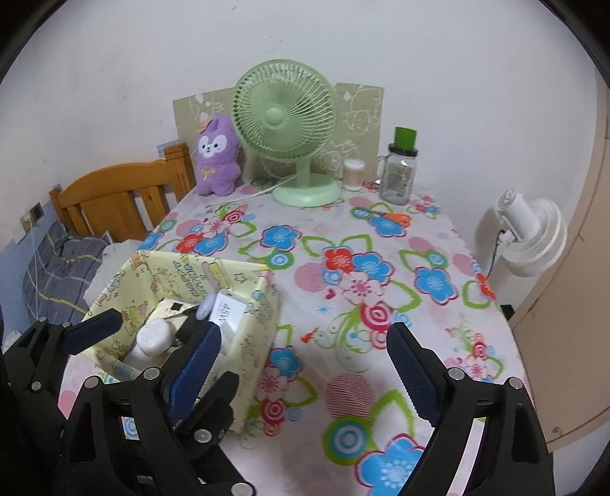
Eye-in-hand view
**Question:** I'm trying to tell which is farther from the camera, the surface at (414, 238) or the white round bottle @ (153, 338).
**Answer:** surface at (414, 238)

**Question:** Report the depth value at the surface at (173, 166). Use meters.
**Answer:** 0.595

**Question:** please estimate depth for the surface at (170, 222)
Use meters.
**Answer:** 0.499

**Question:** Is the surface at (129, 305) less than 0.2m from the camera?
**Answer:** no

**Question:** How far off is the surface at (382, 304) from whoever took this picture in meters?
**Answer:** 0.313

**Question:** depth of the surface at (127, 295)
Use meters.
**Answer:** 0.240

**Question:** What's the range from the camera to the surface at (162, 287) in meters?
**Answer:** 0.292

